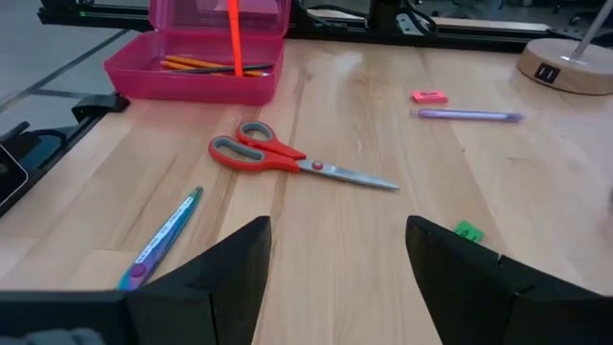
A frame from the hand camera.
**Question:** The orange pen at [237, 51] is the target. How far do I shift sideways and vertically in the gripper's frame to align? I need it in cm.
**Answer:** left by 9.7, up by 6.4

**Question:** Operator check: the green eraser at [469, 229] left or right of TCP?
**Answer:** right

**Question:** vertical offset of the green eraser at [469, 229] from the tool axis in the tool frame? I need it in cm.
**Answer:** down by 7.7

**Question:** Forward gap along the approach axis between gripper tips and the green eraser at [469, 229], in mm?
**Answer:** 127

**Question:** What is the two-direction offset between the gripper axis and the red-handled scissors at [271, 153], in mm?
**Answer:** left by 47, down by 35

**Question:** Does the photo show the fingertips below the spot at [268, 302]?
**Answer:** no

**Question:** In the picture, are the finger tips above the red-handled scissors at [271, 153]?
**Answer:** no

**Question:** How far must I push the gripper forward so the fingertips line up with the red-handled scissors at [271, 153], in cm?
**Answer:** 20.4

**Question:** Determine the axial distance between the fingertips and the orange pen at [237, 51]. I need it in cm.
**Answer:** 31.1

